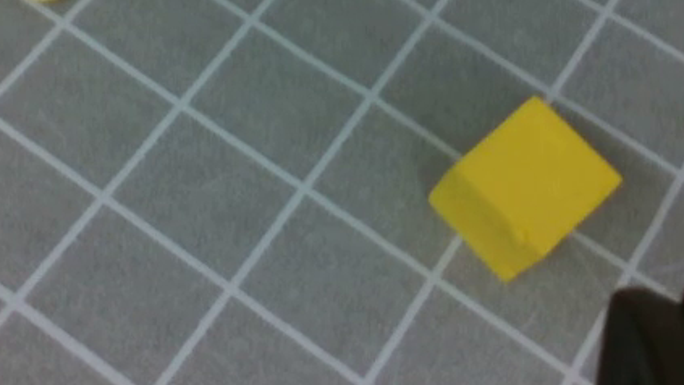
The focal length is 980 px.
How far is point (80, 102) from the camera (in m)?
0.340
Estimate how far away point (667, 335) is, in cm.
10.1
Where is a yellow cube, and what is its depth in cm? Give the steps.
Position in the image: (531, 181)
Edges: (468, 240), (579, 136)
Size in the image = √((579 − 468)² + (240 − 136)²) = 152 px
Physical size ≈ 5.0 cm
Depth = focal length × physical size ÷ size in the image = 980 × 5.0 ÷ 152 = 32.2 cm
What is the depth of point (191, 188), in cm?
33.2
